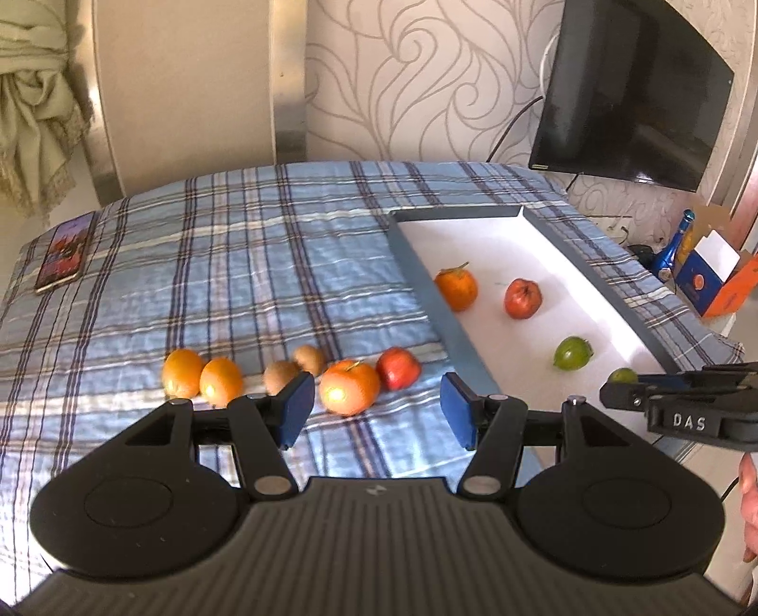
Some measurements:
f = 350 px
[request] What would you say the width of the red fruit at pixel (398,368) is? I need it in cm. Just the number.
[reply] 2.8
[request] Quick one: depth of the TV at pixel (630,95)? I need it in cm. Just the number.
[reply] 56.0
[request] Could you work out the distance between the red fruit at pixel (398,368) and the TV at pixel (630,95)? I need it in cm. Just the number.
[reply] 83.7
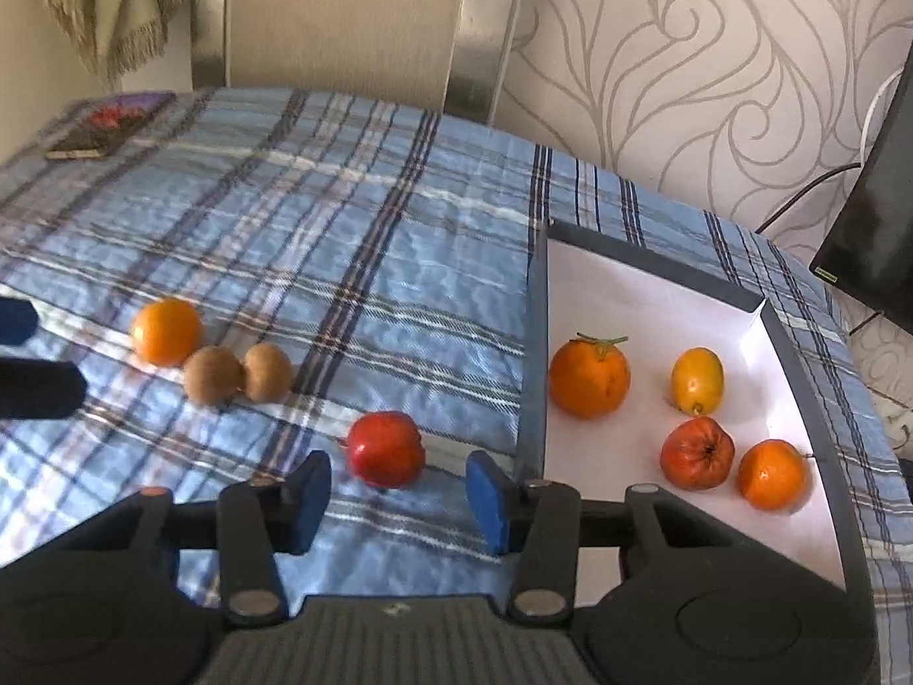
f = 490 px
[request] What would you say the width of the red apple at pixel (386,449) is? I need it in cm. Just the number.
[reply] 2.9
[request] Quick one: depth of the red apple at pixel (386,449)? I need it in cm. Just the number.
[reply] 17.0
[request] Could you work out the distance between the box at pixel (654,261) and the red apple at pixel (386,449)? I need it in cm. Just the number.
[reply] 21.0
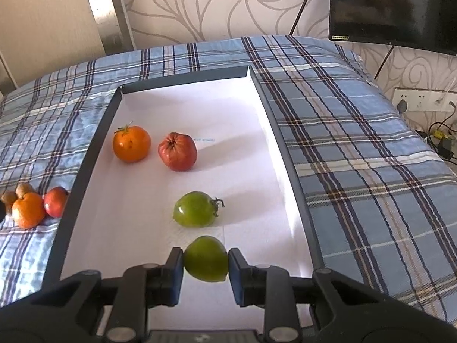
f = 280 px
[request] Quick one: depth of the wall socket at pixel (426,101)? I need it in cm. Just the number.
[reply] 66.6
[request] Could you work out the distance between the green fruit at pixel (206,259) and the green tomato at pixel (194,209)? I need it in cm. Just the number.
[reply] 7.1
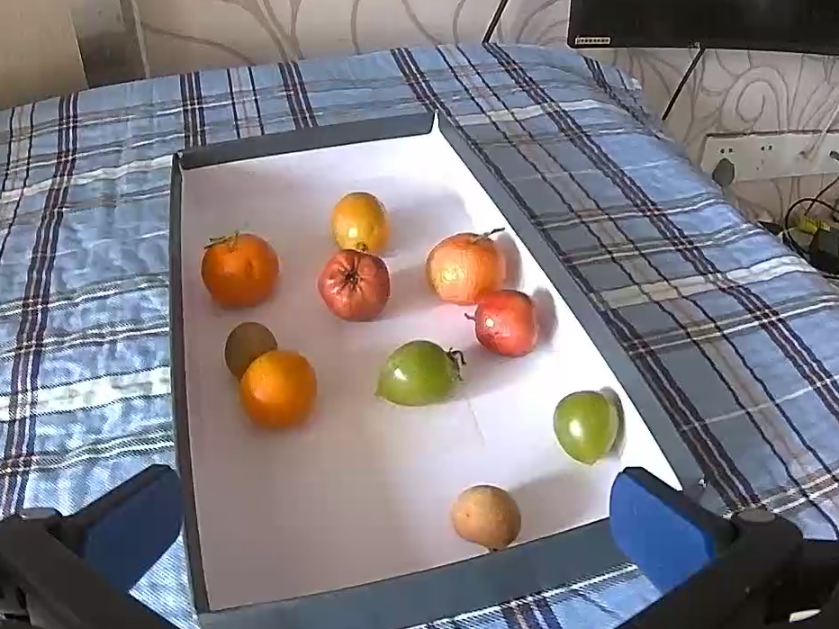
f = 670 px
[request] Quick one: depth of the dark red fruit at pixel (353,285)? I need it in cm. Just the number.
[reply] 30.3
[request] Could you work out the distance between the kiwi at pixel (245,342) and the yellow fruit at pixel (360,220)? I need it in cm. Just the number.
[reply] 9.7
